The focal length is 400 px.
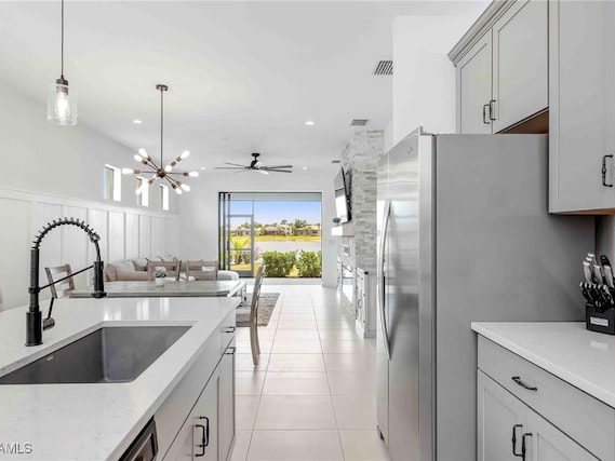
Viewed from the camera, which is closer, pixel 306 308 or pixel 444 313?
pixel 444 313

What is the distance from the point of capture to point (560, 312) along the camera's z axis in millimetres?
1867

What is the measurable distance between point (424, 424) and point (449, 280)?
0.67m

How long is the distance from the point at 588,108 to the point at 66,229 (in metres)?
5.93

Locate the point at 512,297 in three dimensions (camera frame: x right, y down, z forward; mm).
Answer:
(950, 310, 1868)

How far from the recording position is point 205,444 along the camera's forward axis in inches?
58.3

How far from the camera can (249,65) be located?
3859mm

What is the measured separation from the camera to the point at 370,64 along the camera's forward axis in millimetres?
3846

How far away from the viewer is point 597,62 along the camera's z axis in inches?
59.6

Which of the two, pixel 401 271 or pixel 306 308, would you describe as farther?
pixel 306 308

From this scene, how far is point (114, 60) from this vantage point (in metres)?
3.71

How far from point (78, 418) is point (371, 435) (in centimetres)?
230

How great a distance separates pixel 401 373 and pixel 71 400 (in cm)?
164

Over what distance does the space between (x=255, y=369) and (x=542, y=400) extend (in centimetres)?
305

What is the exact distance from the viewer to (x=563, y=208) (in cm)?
174

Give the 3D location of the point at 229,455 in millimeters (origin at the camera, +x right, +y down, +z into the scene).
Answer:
(-436, 1258, 2239)

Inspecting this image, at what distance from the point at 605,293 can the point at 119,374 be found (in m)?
2.03

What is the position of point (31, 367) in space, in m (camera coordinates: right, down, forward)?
(-0.88, 0.44, 1.28)

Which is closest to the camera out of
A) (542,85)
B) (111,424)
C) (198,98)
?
(111,424)

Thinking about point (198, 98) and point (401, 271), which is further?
point (198, 98)

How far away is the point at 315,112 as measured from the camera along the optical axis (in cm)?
543

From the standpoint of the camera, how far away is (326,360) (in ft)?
14.1

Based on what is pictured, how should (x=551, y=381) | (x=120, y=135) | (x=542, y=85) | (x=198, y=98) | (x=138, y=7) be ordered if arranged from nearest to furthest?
(x=551, y=381) → (x=542, y=85) → (x=138, y=7) → (x=198, y=98) → (x=120, y=135)
